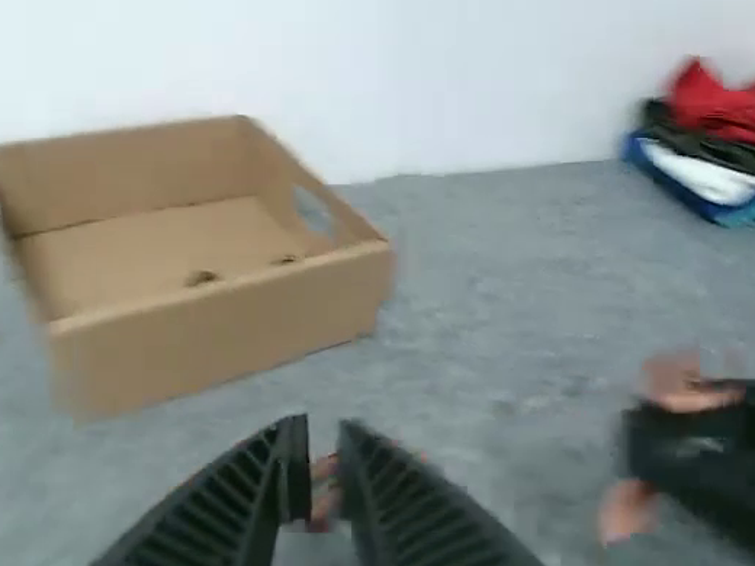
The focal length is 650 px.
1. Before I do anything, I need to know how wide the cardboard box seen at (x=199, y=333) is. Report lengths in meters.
0.201
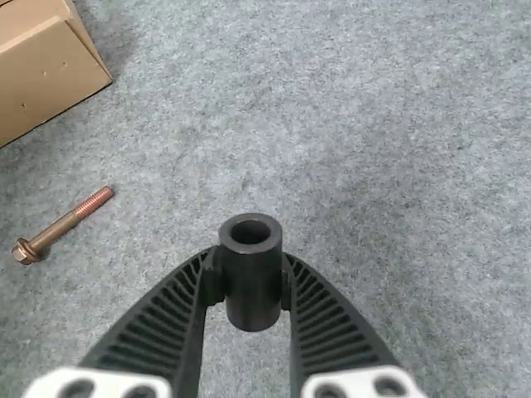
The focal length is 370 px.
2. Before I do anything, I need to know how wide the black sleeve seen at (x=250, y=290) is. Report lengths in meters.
0.019
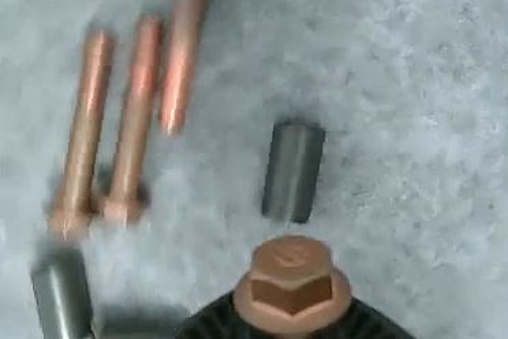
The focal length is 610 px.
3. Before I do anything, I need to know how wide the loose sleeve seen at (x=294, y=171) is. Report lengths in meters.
0.018
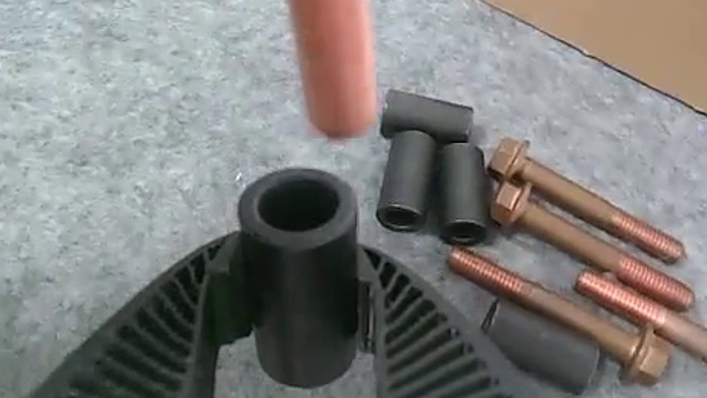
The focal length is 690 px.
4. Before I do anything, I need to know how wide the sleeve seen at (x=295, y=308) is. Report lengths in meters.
0.018
